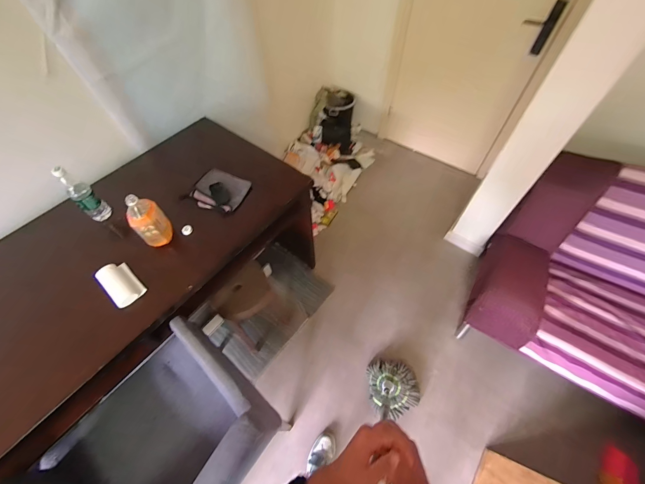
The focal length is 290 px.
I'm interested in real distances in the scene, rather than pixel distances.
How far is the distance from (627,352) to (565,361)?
0.805ft

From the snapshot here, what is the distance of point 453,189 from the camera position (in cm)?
207.9

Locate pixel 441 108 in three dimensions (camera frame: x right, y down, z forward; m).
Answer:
(0.831, -0.932, 2.039)

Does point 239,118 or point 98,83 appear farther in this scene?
point 239,118

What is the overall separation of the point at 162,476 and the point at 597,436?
175.5 centimetres

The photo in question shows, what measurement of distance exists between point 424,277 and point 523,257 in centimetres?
53.5

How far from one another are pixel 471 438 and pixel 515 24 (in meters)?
2.056

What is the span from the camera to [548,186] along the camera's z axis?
1.459m

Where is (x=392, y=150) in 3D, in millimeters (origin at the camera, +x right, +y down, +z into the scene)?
(559, -733, 2333)

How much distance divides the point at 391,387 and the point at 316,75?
194.1cm

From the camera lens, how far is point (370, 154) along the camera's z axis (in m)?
2.334

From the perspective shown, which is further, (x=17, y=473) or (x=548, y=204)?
(x=548, y=204)

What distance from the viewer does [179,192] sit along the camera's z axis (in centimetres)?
136.2

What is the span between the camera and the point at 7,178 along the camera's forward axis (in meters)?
0.843

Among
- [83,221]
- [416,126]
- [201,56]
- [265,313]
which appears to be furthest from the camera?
[416,126]

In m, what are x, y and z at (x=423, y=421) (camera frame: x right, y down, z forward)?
(0.483, 0.859, 1.392)

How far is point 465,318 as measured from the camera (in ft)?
4.686

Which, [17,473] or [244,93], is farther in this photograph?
[244,93]

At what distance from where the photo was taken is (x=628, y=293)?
4.238ft

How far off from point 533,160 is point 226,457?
1.530 metres

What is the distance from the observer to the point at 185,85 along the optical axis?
4.487ft

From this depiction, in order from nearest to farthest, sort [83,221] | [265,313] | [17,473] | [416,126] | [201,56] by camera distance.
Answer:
[17,473] → [83,221] → [201,56] → [265,313] → [416,126]

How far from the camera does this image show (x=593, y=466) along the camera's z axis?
4.166 ft
